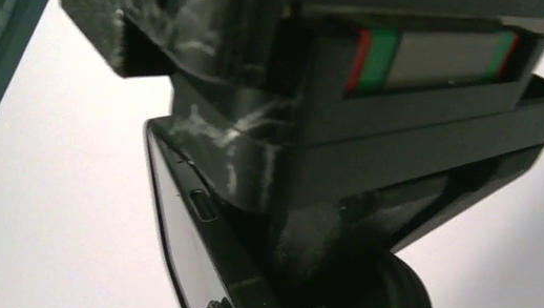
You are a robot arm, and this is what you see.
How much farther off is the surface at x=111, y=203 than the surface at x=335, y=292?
46.1 centimeters
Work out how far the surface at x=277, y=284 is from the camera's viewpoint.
8.9 centimeters
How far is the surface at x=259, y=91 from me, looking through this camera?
4.2 centimeters
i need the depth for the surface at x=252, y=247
9.8 centimeters
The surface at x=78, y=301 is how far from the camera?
56.6 centimeters
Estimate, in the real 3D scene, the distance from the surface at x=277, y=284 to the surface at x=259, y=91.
5.7 centimeters
